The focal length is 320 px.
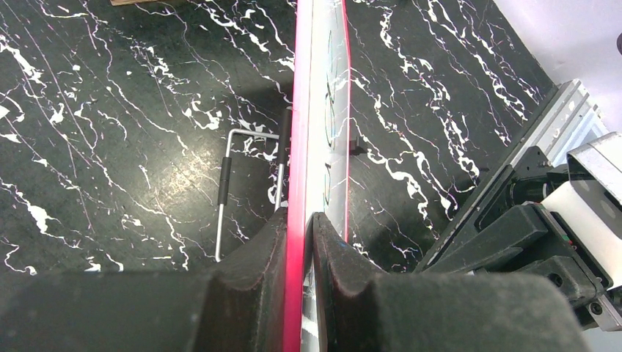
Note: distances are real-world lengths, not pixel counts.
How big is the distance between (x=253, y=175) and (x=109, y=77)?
0.607 ft

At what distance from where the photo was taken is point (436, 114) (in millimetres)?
477

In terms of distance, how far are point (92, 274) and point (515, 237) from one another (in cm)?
22.1

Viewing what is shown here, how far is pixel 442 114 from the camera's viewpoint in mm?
481

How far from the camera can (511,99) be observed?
0.538 meters

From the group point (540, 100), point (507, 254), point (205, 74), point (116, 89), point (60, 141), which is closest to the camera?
point (507, 254)

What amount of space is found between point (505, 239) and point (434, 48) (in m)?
0.392

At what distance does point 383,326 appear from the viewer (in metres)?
0.033

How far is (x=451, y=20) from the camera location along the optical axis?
51.5 cm

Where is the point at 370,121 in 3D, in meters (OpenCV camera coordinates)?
(0.090, -0.080, 0.437)

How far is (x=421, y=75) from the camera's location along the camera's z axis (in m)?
0.478

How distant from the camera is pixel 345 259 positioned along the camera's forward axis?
0.087m

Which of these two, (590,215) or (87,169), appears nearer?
(590,215)

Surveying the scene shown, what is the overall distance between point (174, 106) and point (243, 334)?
345 mm

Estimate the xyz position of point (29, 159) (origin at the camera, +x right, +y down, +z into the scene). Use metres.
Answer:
(-0.266, -0.019, 0.302)

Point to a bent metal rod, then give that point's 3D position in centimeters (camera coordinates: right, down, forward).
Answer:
(224, 198), at (-9.1, 2.2, 35.8)

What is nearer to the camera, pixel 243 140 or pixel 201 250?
pixel 201 250

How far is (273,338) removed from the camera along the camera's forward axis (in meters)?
0.078
